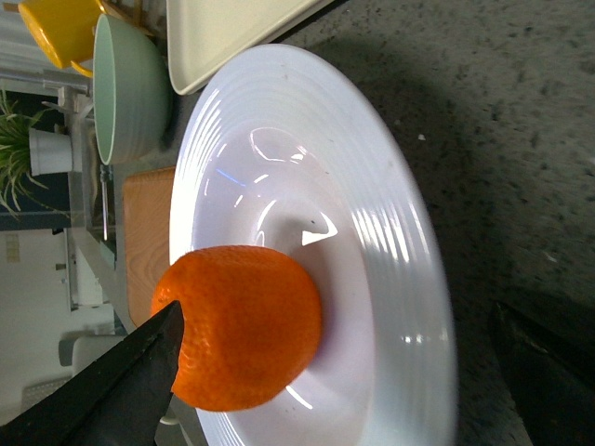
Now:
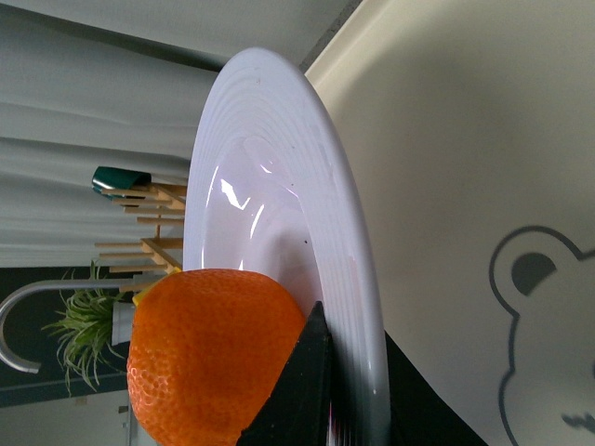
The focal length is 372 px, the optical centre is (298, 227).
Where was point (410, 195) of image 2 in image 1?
out of view
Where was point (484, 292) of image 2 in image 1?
out of view
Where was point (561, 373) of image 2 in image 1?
out of view
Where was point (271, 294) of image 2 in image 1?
moved
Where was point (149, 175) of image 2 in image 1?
out of view
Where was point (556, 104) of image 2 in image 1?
out of view
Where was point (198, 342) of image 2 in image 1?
moved
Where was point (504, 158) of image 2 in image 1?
out of view
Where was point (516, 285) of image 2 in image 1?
out of view
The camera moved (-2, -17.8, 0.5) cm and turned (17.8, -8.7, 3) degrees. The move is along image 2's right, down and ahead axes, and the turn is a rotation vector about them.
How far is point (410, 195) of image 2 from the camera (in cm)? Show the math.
In image 1: out of view, so can't triangulate
Depth: about 18.2 cm
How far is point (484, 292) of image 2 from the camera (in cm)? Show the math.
In image 1: out of view, so can't triangulate
Depth: about 14.4 cm
